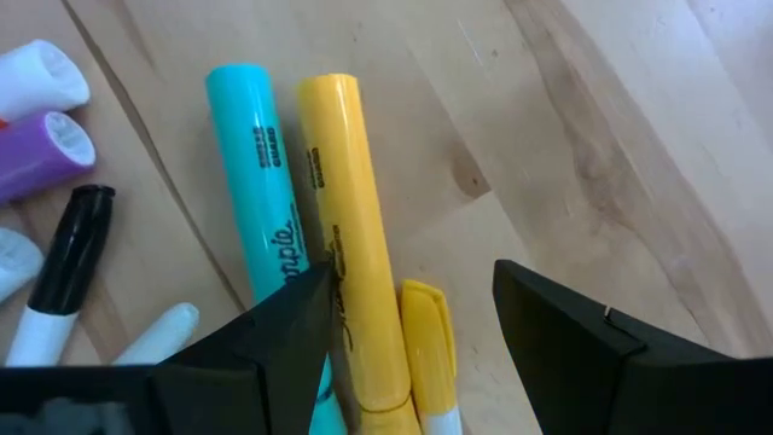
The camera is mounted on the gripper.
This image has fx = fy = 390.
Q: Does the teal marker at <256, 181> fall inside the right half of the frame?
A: no
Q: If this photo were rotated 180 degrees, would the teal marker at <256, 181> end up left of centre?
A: no
